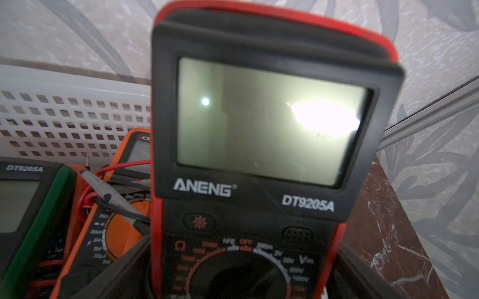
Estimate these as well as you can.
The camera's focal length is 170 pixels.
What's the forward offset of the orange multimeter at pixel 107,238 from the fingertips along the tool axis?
About 2.2 centimeters.
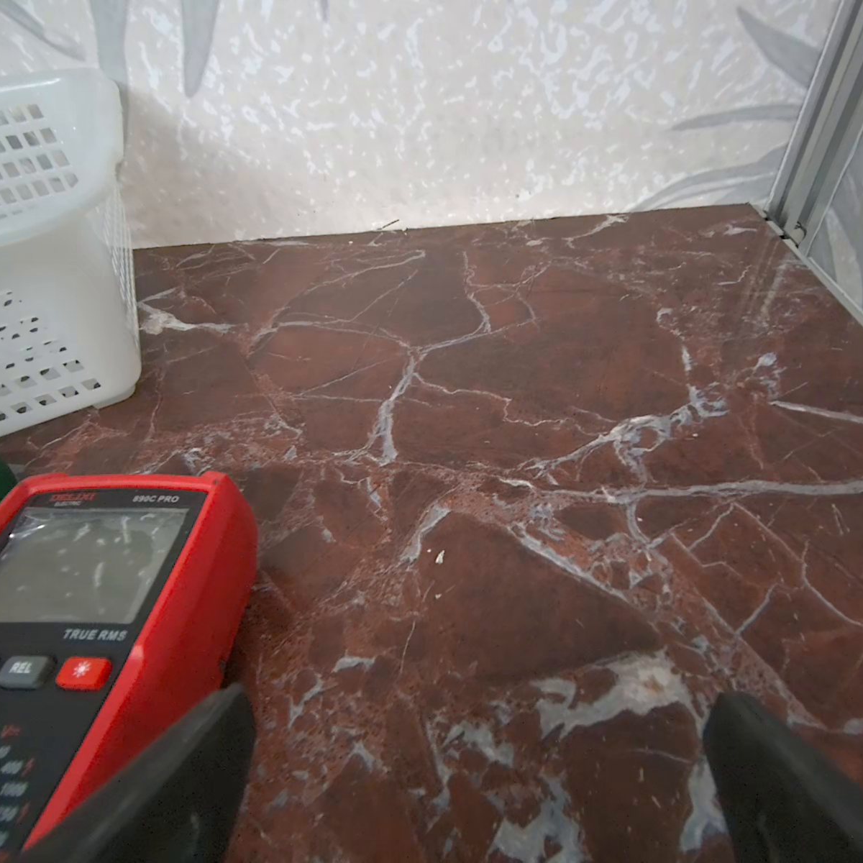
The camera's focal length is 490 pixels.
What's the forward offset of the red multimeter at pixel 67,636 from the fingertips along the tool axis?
About 3.4 centimeters.
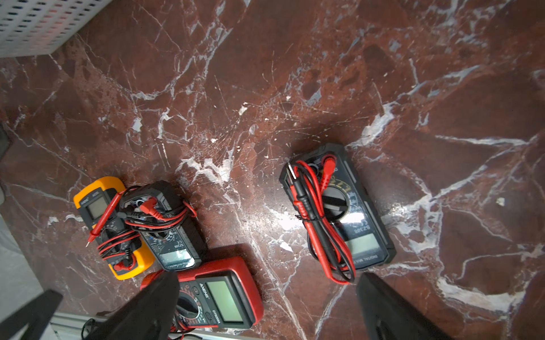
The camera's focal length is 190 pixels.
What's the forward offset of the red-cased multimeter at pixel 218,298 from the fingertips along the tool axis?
About 9.3 centimeters.
